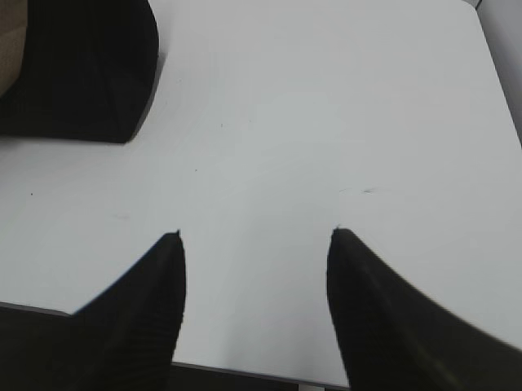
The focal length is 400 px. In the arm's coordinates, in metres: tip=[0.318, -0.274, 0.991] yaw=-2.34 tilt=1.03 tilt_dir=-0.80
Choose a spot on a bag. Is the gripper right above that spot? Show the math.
Bag: pixel (82, 73)
Where the gripper would land: (238, 380)
Offset right in the image: about -0.141 m
Offset up in the image: about 0.229 m
Image right, in the arm's axes = (cos(yaw), sin(yaw)) = (cos(-2.34), sin(-2.34)) = (-0.696, -0.718)
Image up, in the arm's axes = (-sin(yaw), cos(yaw)) = (0.718, -0.696)
Move = offset right * image right + offset up * image up = -0.141 * (-0.696, -0.718) + 0.229 * (0.718, -0.696) = (0.263, -0.058) m
Goal = tip + move = (0.318, -0.274) + (0.263, -0.058) = (0.581, -0.332) m
Length of the move = sqrt(0.263^2 + (-0.058)^2) = 0.269 m
Lined up (within 0.02 m)? 0.269 >= 0.02, so no
